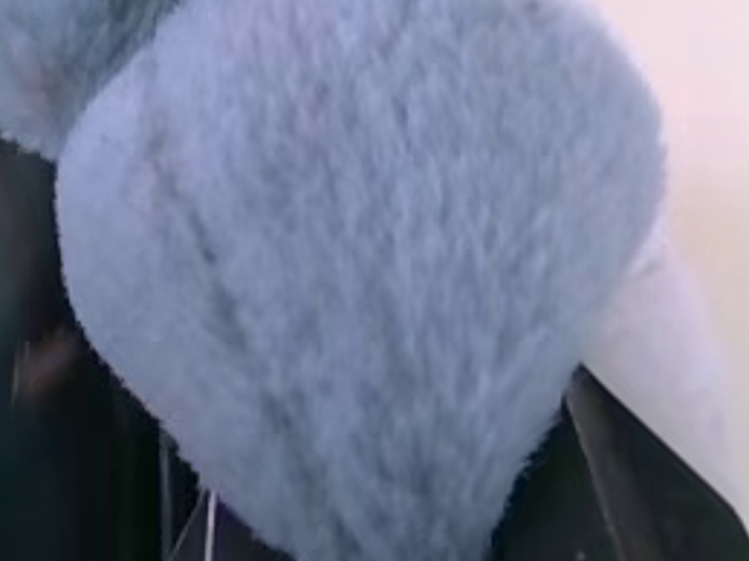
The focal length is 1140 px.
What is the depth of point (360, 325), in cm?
6.8
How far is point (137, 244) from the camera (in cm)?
7.0
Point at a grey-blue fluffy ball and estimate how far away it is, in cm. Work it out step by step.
Pixel: (348, 296)
Endpoints: (157, 416), (645, 84)
Apparent size = sqrt((645 - 157)^2 + (416 - 84)^2) = 590 px
Actual size ≈ 3.7 cm
Depth = focal length * actual size / apparent size = 1140 * 3.7 / 590 = 7.1 cm
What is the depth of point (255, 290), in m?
0.07
